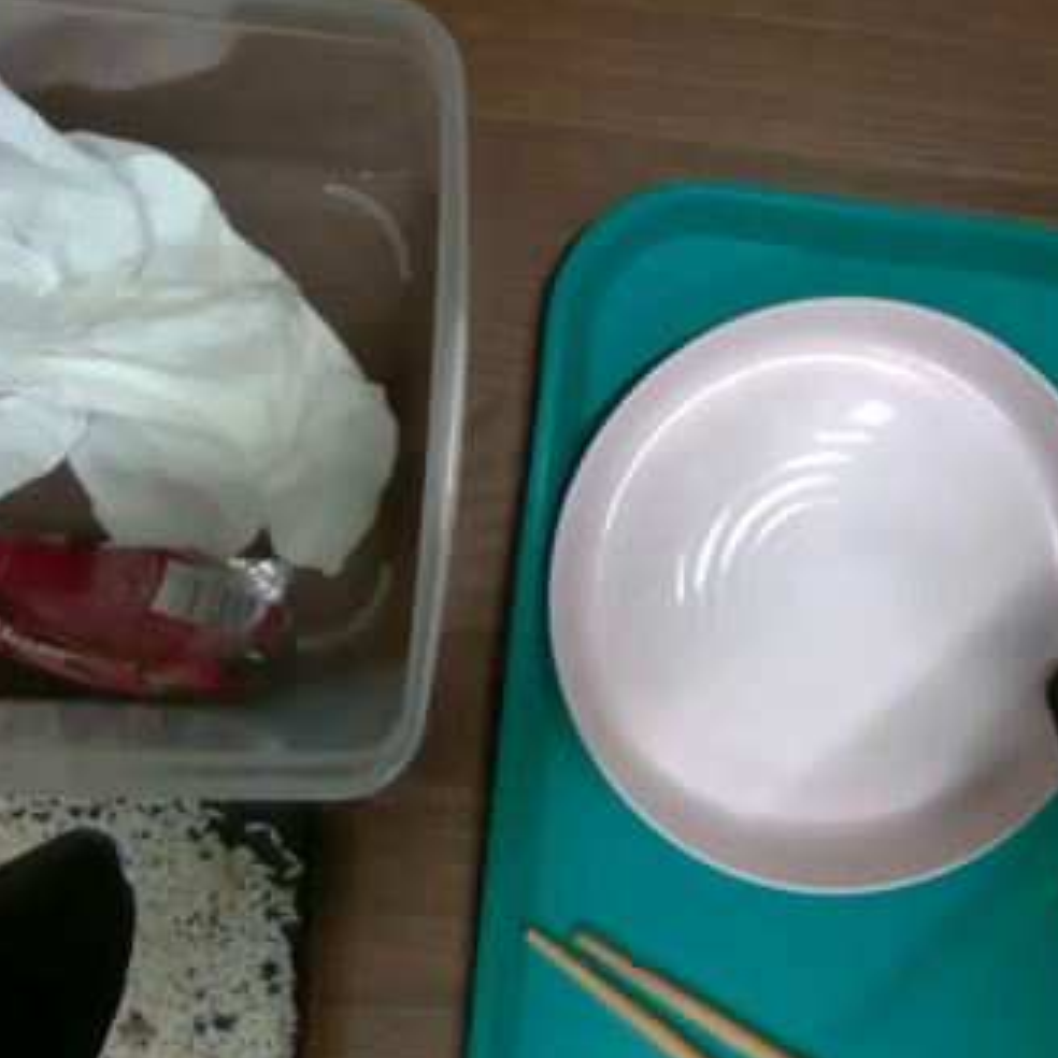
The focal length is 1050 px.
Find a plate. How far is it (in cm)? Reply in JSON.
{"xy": [827, 585], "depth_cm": 34.4}
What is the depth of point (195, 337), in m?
0.29
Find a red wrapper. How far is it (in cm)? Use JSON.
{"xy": [37, 595], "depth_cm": 30.5}
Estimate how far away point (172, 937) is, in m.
0.33
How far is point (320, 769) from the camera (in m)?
0.25
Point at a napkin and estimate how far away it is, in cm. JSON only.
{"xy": [88, 324], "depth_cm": 29.2}
